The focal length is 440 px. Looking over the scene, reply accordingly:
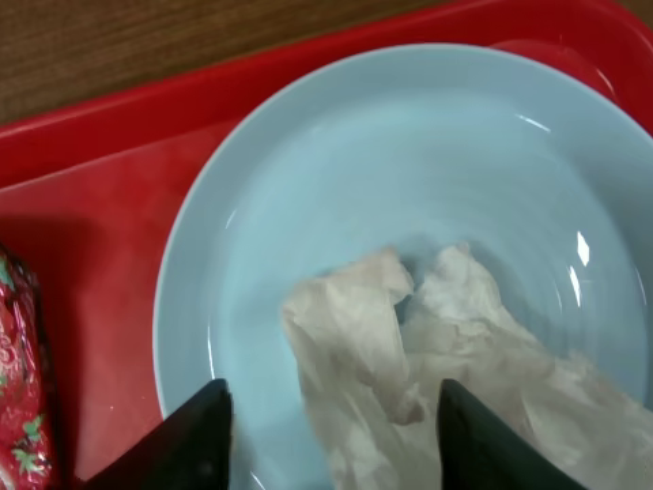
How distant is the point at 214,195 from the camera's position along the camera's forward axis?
141 mm

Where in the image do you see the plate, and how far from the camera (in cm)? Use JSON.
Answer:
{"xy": [555, 204], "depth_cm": 16.1}

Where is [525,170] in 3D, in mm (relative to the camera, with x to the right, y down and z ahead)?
(74, -28, 162)

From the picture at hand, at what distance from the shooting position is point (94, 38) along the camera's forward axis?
0.550 feet

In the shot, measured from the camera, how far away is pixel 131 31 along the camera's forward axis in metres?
0.169

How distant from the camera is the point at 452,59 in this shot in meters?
0.155

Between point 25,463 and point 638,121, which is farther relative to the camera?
point 638,121

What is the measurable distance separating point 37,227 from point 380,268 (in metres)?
0.118

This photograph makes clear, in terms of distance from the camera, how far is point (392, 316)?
4.98 inches

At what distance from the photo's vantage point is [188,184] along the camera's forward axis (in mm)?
158

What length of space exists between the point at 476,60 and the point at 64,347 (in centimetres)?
17.2

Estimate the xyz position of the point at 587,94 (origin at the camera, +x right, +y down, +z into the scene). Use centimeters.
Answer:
(9.3, -5.4, 15.4)

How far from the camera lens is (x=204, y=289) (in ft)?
0.468

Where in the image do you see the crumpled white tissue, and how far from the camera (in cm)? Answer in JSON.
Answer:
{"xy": [448, 361], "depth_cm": 12.3}

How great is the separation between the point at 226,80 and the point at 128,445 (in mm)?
124

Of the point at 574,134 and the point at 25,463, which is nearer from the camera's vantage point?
the point at 25,463

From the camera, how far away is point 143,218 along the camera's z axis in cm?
15.6

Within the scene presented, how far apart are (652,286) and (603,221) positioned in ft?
0.094
